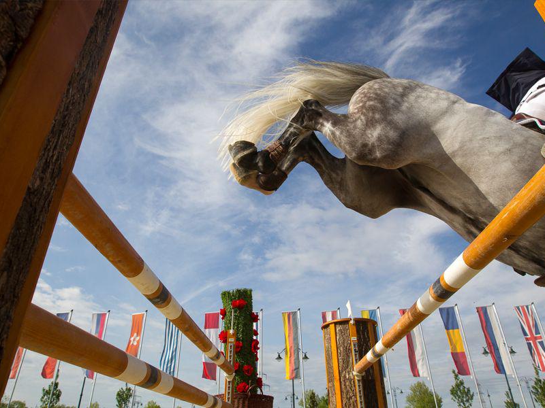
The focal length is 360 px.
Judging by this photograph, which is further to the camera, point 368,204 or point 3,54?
point 368,204

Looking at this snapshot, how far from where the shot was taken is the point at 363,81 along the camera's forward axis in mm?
2490

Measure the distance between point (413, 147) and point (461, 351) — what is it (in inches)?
585

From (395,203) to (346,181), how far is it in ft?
1.20

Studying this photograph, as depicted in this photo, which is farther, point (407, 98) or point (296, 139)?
point (296, 139)

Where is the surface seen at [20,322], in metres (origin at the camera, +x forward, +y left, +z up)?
(0.44, 0.31, -0.14)

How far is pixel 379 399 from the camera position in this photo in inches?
130

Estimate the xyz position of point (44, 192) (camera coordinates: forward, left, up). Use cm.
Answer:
(50, 31, 2)

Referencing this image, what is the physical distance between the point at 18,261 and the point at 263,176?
6.15 ft

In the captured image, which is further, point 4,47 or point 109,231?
point 109,231

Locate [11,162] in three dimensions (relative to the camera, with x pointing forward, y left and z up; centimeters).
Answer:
(41, 29, 5)

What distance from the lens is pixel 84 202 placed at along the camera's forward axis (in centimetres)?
87

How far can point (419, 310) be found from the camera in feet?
5.51

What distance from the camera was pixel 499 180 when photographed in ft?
5.58

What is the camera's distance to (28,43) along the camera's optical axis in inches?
17.6

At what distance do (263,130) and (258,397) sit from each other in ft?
10.1

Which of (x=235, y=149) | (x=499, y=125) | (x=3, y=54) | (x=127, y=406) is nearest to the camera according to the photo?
(x=3, y=54)

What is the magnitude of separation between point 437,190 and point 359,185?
18.3 inches

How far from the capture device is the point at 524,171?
1650 mm

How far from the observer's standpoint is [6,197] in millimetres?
403

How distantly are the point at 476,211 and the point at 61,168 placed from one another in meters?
1.89

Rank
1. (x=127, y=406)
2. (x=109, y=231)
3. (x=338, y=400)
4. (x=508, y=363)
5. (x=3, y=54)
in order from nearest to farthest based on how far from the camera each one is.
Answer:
(x=3, y=54), (x=109, y=231), (x=338, y=400), (x=508, y=363), (x=127, y=406)

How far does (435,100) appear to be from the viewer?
1.98 m
